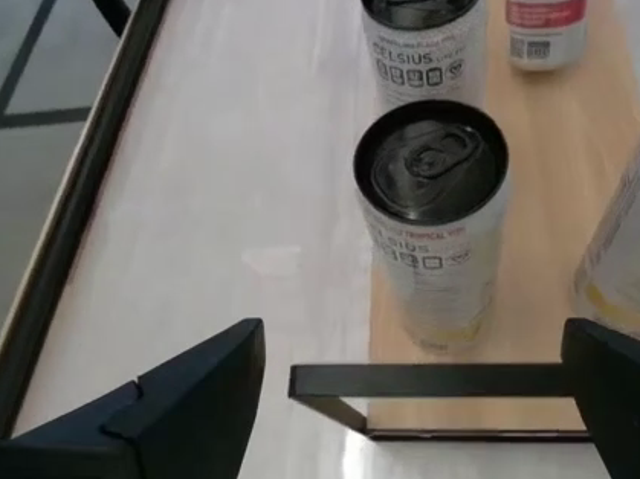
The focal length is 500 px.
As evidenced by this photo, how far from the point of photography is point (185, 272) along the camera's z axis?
409mm

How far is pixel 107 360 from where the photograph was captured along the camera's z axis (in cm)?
38.7

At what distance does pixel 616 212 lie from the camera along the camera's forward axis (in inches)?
7.98

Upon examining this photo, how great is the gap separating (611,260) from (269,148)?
0.310m

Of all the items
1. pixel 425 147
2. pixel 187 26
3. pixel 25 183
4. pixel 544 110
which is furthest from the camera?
pixel 25 183

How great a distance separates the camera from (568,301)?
0.268 meters

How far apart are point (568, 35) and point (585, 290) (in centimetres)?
19.3

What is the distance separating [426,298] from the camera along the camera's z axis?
0.208 m

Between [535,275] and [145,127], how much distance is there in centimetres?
39.8

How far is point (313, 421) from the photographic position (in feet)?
1.061

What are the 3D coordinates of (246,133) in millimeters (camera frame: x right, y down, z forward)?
(-66, -98, 469)

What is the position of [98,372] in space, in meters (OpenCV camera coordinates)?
(-0.165, 0.101, 0.384)

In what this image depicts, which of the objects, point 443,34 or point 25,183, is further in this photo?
point 25,183

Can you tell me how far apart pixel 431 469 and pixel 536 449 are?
0.211 feet

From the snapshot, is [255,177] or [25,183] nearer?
[255,177]

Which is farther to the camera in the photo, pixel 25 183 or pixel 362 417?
pixel 25 183

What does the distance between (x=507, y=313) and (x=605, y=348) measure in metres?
0.200

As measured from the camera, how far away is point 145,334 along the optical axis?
0.390m

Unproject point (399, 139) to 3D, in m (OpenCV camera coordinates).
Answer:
(0.030, -0.037, 0.183)

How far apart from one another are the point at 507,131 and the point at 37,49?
2.329 metres

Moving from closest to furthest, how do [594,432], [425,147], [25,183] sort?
[594,432]
[425,147]
[25,183]

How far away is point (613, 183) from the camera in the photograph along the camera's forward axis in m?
0.295

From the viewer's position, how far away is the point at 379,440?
0.305 meters
